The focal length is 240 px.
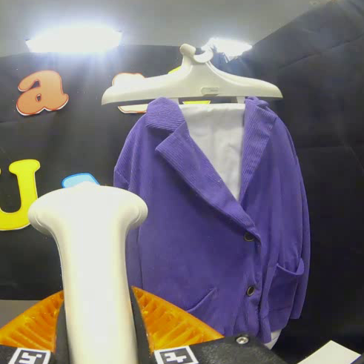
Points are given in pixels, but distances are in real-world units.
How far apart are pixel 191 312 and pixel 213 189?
0.782ft

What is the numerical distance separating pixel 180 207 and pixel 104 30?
2.831 m

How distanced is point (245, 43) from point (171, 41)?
1.089 meters

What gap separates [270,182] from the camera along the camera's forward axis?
1.405 feet

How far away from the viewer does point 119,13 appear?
1.911 m

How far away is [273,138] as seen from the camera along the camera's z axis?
17.18 inches

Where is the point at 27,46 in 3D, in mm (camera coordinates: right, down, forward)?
(-1643, -1909, 2031)

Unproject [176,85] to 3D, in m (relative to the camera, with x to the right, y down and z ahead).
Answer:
(0.000, -0.202, 0.420)

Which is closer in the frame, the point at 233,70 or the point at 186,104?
the point at 186,104

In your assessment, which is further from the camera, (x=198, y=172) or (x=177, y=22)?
(x=177, y=22)

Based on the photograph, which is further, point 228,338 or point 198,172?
point 198,172

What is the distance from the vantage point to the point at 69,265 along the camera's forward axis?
11.5cm

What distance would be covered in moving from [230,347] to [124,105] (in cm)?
42.7

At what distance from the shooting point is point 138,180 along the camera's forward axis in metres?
0.375

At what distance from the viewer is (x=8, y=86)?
2.475 feet

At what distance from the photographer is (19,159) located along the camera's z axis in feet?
2.557

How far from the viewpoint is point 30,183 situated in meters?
0.797
